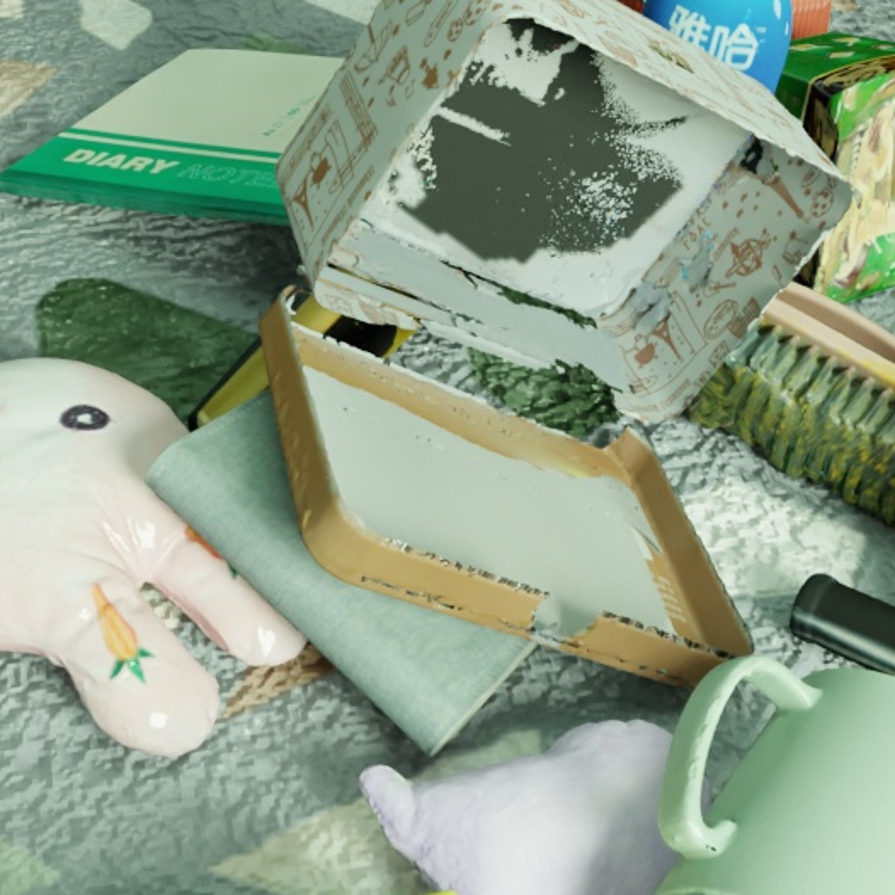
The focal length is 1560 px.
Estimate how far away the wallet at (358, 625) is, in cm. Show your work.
Edges: (194, 429), (482, 705)
True size: about 13.6 cm
Size in the image = sqrt((482 - 194)^2 + (705 - 429)^2) = 399 px
Distance from the camera = focal length * true size / size in the image = 1560 * 13.6 / 399 = 53.2 cm
